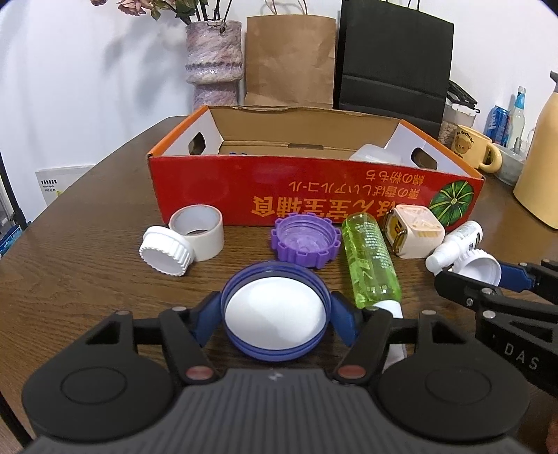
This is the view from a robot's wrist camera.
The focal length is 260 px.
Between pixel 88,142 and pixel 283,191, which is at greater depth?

pixel 88,142

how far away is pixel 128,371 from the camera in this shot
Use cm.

5.3 centimeters

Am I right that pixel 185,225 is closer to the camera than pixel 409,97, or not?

yep

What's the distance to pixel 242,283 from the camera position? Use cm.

15.4 centimeters

